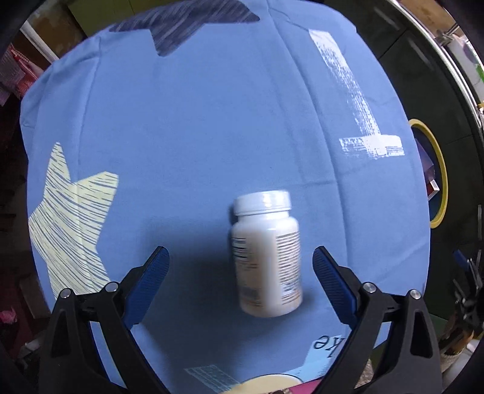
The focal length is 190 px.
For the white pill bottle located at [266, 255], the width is 4.4 centimetres.
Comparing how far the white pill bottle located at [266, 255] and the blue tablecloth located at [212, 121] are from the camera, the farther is the blue tablecloth.
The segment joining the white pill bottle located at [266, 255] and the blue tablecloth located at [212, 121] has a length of 12.2 centimetres.
